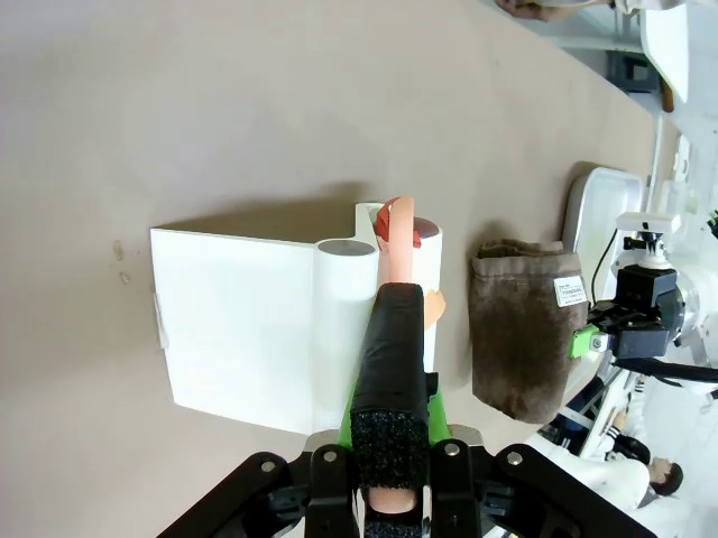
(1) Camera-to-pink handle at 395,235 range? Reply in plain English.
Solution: From the lens, the pink handle at 395,235 is about 182 mm away.
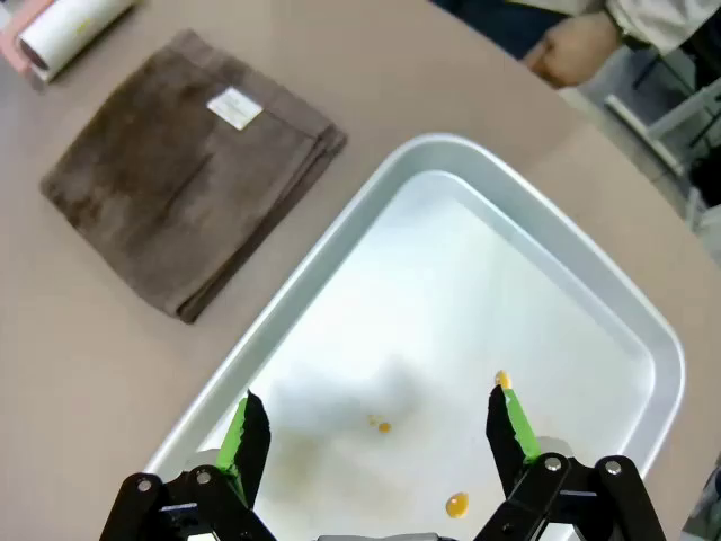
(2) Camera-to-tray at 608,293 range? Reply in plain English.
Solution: From the lens, the tray at 608,293 is about 268 mm away.
